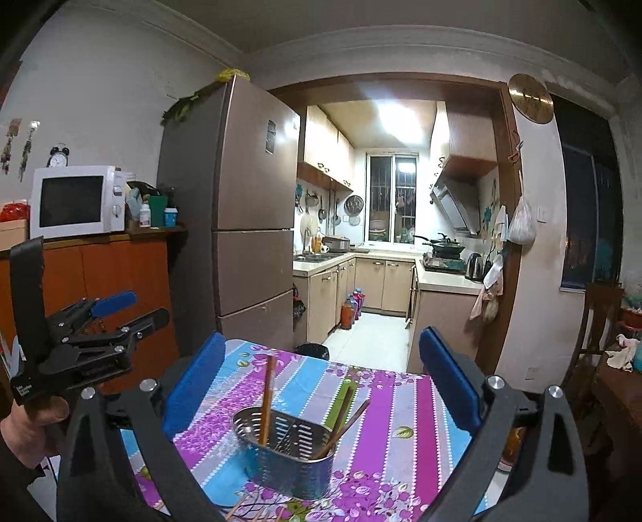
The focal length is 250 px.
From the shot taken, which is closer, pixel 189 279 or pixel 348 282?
pixel 189 279

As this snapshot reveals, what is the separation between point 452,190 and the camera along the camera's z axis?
6.174 ft

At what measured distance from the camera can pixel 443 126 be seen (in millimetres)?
1529

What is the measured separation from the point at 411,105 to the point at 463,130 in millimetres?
839

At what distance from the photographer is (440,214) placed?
3.004m

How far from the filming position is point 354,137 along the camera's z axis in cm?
294.4

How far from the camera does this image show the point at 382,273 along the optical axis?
10.029 feet

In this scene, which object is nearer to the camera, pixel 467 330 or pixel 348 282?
pixel 467 330

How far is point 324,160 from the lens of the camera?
2.278 meters

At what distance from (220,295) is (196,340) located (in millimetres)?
336

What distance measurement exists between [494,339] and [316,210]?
2551 millimetres

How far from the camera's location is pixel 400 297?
3.028 metres

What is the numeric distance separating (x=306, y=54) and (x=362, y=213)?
2465mm

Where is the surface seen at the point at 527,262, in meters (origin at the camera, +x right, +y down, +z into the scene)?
(1.142, -0.021, 1.014)

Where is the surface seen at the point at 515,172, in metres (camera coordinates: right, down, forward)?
(1.071, -0.520, 0.981)

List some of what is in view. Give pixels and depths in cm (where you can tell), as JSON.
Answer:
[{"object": "microwave", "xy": [76, 202]}, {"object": "orange cabinet", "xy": [100, 288]}, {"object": "flowery tablecloth", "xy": [385, 437], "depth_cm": 39.9}, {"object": "tall fridge", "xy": [249, 225], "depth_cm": 103.1}, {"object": "perforated metal utensil holder", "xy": [289, 457], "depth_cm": 23.0}]

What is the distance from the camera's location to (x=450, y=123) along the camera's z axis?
1.301m
